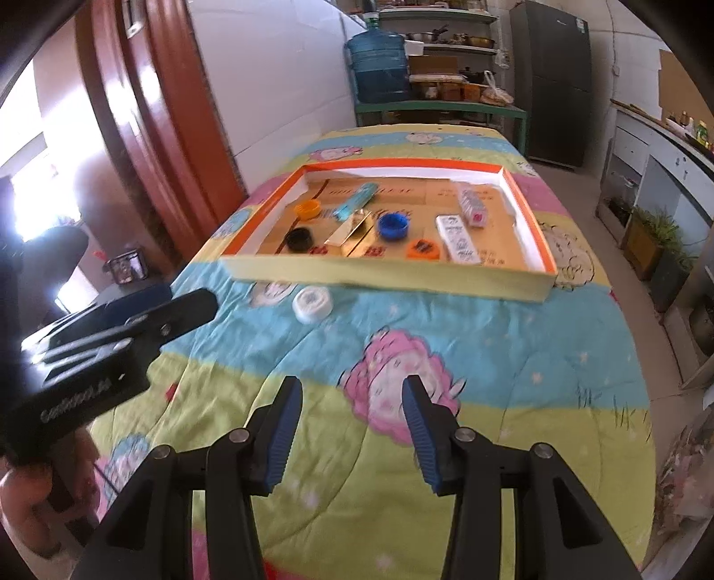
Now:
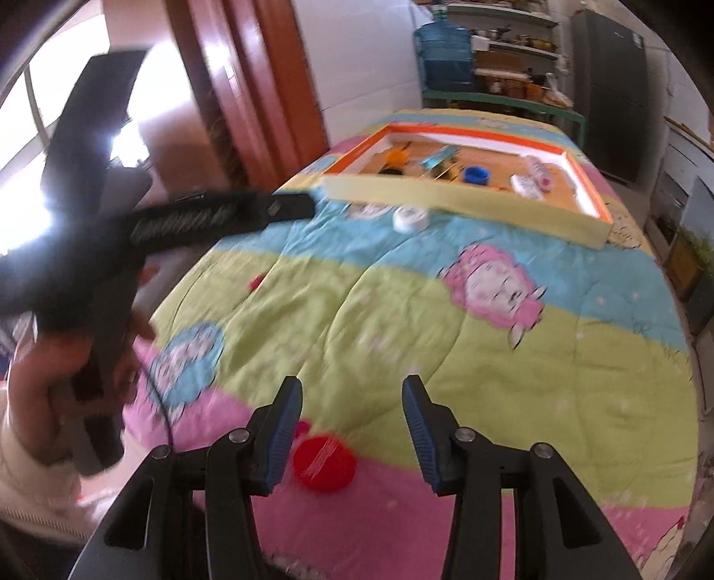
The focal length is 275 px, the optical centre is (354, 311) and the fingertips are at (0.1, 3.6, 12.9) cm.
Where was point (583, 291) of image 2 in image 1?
[516, 370]
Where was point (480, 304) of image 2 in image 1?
[384, 416]
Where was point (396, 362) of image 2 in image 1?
[296, 490]
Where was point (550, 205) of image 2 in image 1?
[478, 265]
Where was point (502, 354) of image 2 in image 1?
[406, 474]
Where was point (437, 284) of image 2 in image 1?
[337, 394]
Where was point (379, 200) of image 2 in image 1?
[282, 278]
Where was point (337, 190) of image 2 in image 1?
[239, 271]
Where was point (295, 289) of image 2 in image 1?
[203, 403]
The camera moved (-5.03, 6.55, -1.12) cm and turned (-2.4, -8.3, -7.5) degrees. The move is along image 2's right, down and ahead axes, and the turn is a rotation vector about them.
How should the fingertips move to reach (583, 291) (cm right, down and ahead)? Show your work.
In image 1: (516, 370)
Lens distortion: too large to triangulate
Depth by eye ~ 15.5 cm
Right of the camera ~ 17.5 cm
Down from the camera ~ -1.6 cm
From the fingertips = (right, down, depth) - fingertips = (17.5, -1.6, 15.5) - (0.1, 3.6, 12.9) = (17.4, -5.2, 2.6) cm
Between the fingers? no
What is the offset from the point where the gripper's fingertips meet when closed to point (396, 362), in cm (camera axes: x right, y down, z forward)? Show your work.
In image 1: (296, 490)
Lens distortion: too large to triangulate
Depth by eye ~ 15.4 cm
Right of the camera = (x - centre x) * depth / focal length = (396 - 354) * 15.4 / 275 = 2.4 cm
Down from the camera = (y - centre y) * depth / focal length = (362 - 311) * 15.4 / 275 = 2.9 cm
From the fingertips = (right, down, depth) - fingertips = (2.4, 2.9, 15.4) - (0.1, 3.6, 12.9) = (2.3, -0.7, 2.5) cm
Between the fingers? no
